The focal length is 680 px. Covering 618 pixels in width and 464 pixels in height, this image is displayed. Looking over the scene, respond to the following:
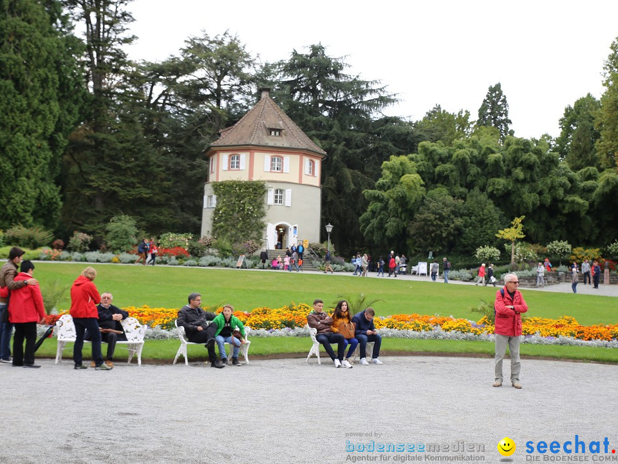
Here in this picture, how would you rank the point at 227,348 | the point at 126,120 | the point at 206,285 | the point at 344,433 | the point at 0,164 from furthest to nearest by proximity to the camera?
the point at 126,120
the point at 0,164
the point at 206,285
the point at 227,348
the point at 344,433

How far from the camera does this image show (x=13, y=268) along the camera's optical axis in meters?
10.9

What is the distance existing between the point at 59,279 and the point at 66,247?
22.2 metres

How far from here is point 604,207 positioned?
47.7 m

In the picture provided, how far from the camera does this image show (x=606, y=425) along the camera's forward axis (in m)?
7.65

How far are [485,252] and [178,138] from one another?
83.0 ft

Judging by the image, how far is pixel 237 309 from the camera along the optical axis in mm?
20253

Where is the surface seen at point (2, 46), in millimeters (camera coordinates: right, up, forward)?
(-18962, 11441, 41954)

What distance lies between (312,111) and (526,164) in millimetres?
17532

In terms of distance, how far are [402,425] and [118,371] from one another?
5548 millimetres

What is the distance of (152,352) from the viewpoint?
12.6 metres

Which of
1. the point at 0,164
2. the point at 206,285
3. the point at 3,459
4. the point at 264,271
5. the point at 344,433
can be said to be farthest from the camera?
the point at 0,164

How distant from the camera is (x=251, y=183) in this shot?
47261mm

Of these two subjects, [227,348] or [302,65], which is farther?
[302,65]

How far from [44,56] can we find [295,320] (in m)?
33.6

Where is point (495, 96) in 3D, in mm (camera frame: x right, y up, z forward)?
(20153, 14659, 74168)

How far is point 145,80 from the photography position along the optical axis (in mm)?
50894

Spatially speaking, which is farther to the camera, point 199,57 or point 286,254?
point 199,57

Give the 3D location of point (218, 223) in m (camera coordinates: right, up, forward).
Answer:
(-6.27, 0.60, 47.26)

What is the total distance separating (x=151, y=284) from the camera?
86.7 ft

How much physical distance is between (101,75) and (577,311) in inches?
1533

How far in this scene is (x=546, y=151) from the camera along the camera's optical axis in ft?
160

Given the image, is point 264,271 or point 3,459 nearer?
point 3,459
